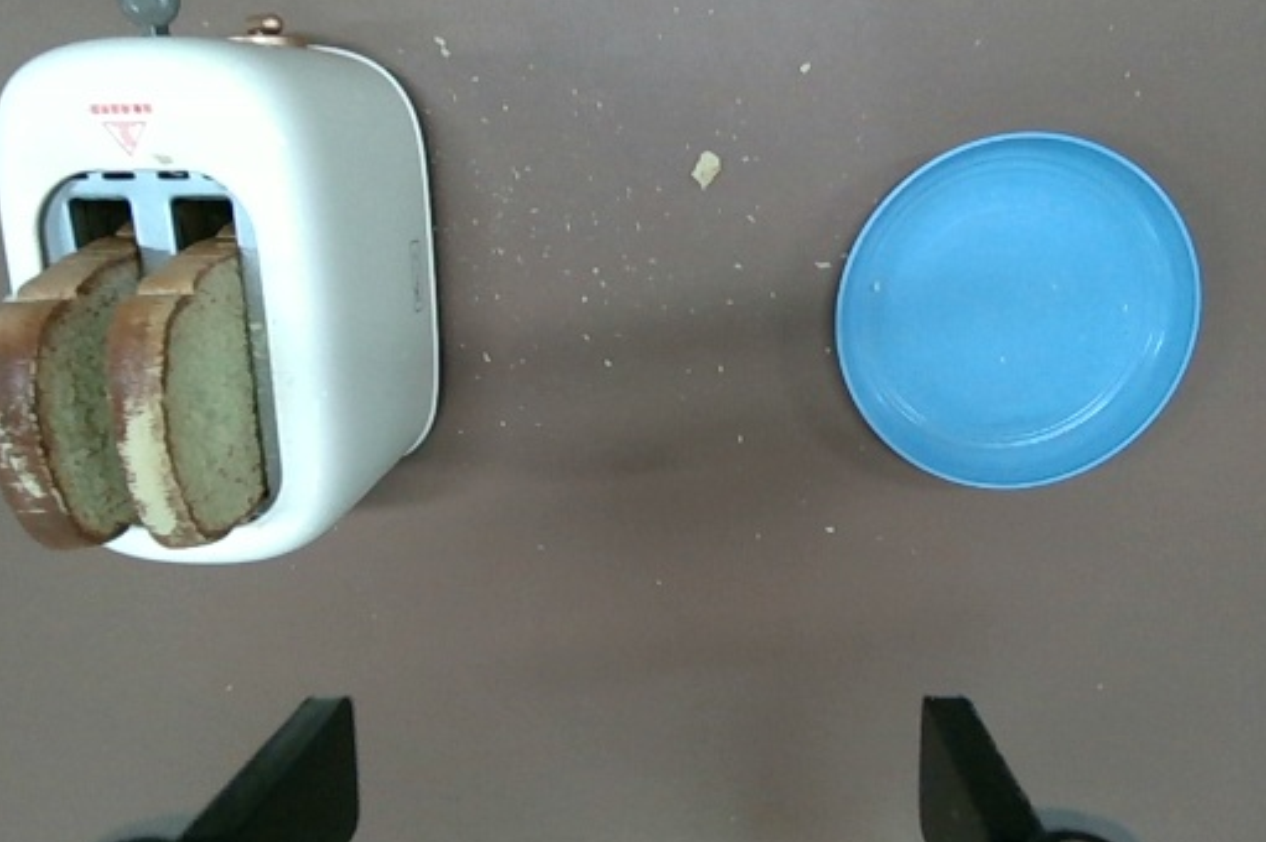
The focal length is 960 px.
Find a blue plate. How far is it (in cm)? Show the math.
Location: (1021, 283)
Edge pixels: (853, 392), (1184, 227)
Apparent size = √((1184 − 853)² + (392 − 227)²) = 370 px
True size ≈ 19.7 cm
Distance from the camera = focal length × true size / apparent size = 960 × 19.7 / 370 = 51.1 cm
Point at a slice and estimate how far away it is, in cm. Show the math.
Location: (40, 342)
Edge pixels: (52, 545), (58, 261)
Apparent size = √((58 − 52)² + (545 − 261)²) = 284 px
True size ≈ 10.6 cm
Distance from the camera = focal length × true size / apparent size = 960 × 10.6 / 284 = 35.8 cm
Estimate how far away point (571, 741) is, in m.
0.621
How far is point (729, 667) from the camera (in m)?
0.605
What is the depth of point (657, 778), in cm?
62.7
